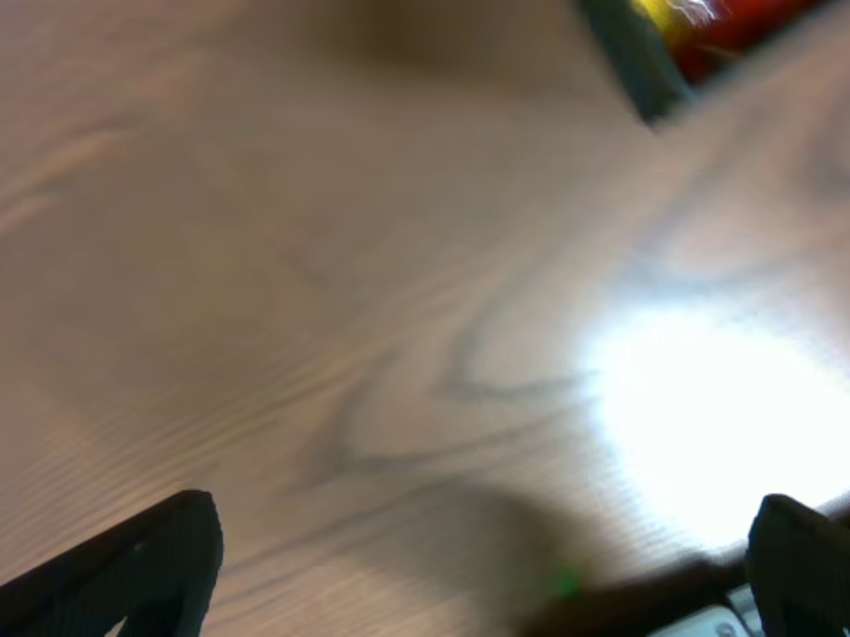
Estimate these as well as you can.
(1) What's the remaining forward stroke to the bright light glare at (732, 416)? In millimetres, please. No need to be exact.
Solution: 178 mm
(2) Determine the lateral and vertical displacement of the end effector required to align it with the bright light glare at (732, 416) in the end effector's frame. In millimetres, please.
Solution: 134 mm to the right / 106 mm down
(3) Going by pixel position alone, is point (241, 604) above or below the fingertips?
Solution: below
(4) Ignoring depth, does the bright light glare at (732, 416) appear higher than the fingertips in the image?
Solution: yes
